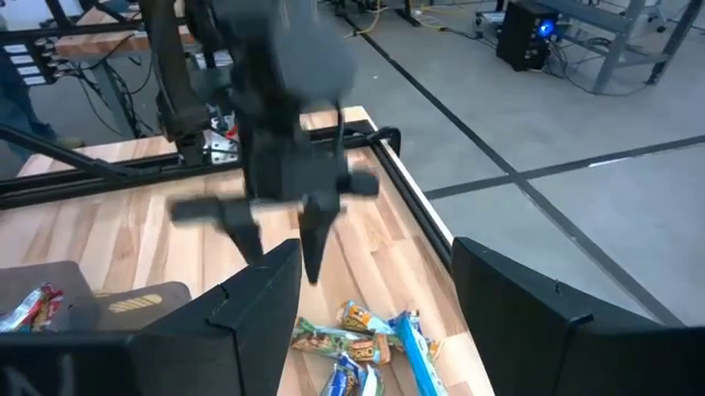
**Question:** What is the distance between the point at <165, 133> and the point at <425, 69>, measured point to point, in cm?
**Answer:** About 301.2 cm apart.

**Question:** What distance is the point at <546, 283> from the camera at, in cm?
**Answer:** About 7.6 cm from the camera.

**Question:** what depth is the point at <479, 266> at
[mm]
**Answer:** About 89 mm.

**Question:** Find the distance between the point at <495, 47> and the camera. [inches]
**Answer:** The point at <495, 47> sits about 148.1 in away.

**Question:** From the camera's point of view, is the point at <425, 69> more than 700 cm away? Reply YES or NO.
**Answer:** NO.

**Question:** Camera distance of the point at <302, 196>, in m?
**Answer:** 0.275 m from the camera.

